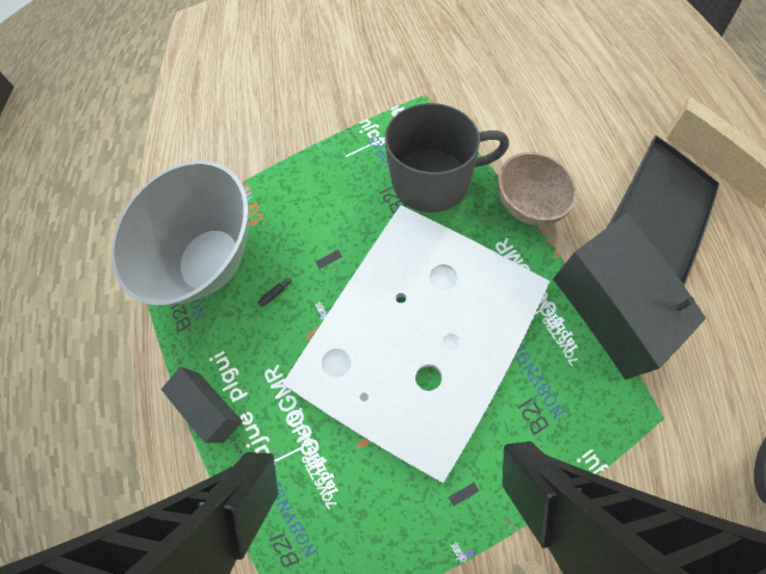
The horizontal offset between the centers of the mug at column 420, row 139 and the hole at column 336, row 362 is 21.9 centimetres.
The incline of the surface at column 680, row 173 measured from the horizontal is 0 degrees.
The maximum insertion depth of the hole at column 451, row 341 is 0.4 centimetres.
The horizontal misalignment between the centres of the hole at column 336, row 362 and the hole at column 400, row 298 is 8.4 centimetres.
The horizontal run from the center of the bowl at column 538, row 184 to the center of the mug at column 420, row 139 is 11.1 centimetres.
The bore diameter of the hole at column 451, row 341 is 1.5 centimetres.
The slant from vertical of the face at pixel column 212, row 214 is 30 degrees.
